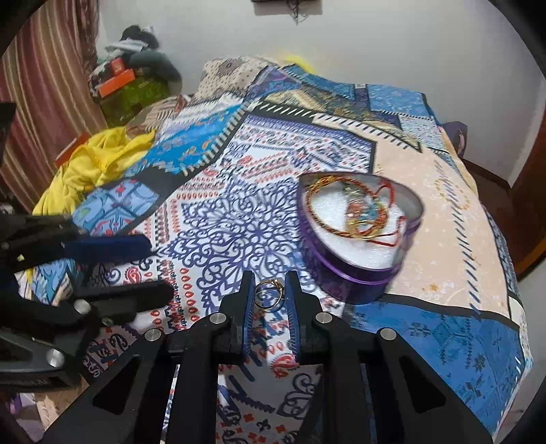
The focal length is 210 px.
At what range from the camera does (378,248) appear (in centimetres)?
11.8

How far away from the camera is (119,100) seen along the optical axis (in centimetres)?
105.4

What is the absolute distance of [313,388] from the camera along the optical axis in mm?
86

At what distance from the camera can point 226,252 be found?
147 mm

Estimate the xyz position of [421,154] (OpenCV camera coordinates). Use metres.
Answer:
(0.211, -0.098, 0.218)

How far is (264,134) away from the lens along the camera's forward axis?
23.9cm

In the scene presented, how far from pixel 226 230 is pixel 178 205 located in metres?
0.05

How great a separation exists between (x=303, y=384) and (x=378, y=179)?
15.8 centimetres

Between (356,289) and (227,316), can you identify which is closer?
(227,316)

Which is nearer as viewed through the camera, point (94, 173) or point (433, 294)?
point (433, 294)

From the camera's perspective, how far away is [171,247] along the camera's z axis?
139 mm

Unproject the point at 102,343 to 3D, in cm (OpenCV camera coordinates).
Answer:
(-9.9, 7.1, 8.4)

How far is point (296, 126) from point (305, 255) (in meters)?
0.18

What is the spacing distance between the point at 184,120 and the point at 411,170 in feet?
1.73

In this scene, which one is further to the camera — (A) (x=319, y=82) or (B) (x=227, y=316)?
(A) (x=319, y=82)

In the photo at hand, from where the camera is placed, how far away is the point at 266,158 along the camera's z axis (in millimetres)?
215

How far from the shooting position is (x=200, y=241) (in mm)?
149

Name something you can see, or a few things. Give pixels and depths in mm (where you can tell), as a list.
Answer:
- small gold ring (269, 294)
- purple heart-shaped tin (345, 276): 102 mm
